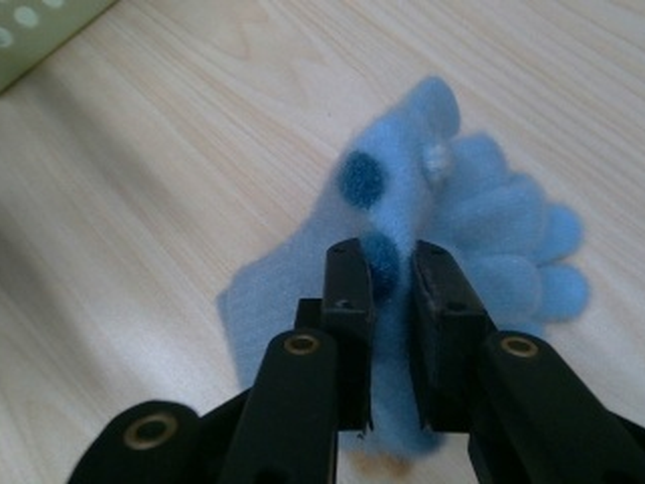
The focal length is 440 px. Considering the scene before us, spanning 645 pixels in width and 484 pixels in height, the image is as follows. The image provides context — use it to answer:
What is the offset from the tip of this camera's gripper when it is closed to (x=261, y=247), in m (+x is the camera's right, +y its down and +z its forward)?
(-0.039, -0.004, 0.072)

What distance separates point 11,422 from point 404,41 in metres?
0.23

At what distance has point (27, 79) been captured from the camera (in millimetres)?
230

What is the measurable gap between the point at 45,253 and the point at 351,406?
7.31 inches

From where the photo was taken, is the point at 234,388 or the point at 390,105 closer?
the point at 234,388

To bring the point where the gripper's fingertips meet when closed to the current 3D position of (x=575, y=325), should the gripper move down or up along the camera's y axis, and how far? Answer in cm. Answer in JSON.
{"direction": "down", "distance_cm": 2.4}

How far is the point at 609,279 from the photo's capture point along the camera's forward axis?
159 millimetres

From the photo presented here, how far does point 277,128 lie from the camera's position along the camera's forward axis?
199 mm

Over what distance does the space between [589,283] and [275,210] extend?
0.13 meters

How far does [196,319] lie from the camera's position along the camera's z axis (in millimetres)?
179

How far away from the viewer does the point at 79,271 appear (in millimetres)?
193

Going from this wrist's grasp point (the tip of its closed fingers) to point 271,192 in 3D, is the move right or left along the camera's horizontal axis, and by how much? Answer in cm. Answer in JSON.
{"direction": "left", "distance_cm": 3.5}

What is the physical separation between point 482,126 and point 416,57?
4.6cm

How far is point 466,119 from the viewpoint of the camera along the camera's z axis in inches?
7.33

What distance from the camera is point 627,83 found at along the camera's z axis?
0.18 metres

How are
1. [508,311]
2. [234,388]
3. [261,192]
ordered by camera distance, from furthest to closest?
1. [261,192]
2. [234,388]
3. [508,311]

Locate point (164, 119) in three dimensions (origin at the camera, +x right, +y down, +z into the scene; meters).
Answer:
(-0.075, -0.058, 0.210)

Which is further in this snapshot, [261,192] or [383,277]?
[261,192]

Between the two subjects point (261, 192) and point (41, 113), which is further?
point (41, 113)

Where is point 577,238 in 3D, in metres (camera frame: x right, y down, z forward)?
(0.096, -0.001, 0.160)

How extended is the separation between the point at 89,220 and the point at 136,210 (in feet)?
0.07

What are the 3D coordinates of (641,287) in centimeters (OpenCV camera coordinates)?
(11.8, 1.7, 15.6)

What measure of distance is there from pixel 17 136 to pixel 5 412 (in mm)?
129

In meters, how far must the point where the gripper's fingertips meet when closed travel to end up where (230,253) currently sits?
0.09

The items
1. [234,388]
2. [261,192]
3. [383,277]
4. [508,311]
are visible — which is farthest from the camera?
[261,192]

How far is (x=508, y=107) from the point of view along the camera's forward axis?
0.606ft

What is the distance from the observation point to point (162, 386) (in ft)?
0.57
